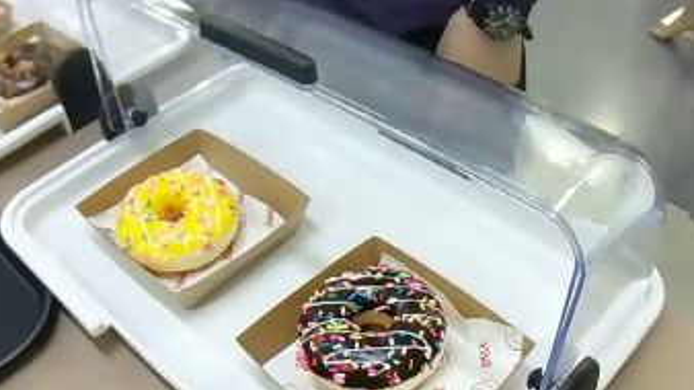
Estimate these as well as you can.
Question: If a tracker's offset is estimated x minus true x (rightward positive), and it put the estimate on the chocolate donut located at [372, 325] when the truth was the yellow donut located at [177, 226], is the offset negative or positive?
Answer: Positive

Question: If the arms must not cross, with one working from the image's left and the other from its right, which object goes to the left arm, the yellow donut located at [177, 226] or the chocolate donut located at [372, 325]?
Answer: The yellow donut

